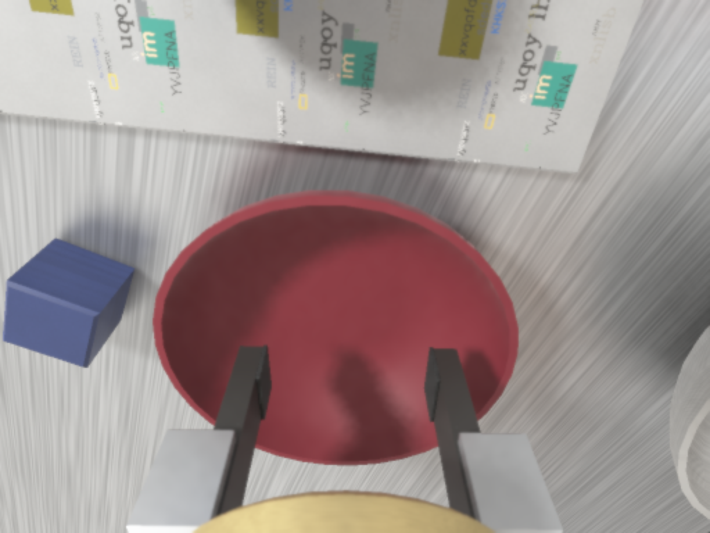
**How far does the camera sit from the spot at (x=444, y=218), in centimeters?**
17.6 centimeters

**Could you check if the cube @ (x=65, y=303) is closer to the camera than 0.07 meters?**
no

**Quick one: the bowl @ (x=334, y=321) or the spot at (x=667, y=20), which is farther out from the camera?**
the bowl @ (x=334, y=321)

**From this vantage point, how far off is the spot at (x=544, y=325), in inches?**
8.0 inches

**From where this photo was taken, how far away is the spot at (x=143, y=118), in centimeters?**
14.9 centimeters

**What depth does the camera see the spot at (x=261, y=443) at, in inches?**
7.8 inches

